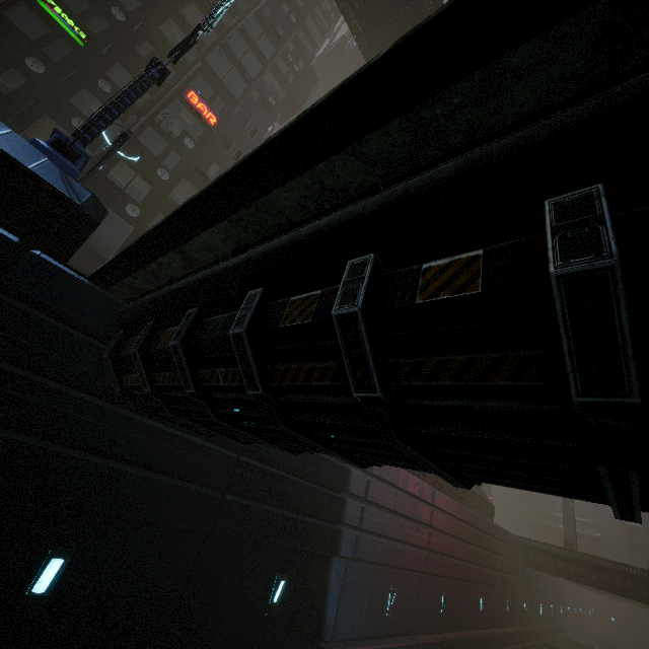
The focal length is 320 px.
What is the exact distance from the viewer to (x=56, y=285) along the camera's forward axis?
5906 millimetres

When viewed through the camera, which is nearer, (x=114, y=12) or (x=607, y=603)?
(x=114, y=12)

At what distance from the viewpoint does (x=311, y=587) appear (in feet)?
32.3

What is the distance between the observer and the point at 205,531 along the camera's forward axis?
7.49 metres

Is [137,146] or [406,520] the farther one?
[137,146]

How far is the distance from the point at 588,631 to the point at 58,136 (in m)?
83.1

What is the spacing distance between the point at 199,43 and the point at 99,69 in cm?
845

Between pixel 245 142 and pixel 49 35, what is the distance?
12.0 meters

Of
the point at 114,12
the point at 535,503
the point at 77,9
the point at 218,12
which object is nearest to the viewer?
the point at 218,12

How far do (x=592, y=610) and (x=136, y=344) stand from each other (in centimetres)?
9138

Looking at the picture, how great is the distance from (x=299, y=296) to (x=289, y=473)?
8.24m

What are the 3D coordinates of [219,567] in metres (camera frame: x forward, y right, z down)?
(7.78, -2.52, 5.82)

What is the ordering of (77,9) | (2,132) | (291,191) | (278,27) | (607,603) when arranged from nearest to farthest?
(291,191), (2,132), (77,9), (278,27), (607,603)

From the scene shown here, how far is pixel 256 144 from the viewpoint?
2548 centimetres

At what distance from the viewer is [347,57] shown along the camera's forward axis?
143ft

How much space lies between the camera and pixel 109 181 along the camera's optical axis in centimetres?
1548

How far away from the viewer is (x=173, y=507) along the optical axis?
22.9 feet

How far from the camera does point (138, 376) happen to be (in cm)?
523

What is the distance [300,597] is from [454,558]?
39.2 feet

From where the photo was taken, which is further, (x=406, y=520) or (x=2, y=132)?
(x=406, y=520)

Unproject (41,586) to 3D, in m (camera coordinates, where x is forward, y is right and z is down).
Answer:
(5.37, -4.69, 4.34)

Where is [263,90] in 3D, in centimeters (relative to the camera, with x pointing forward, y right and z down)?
(2681, -507, -1931)

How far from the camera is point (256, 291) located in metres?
3.38
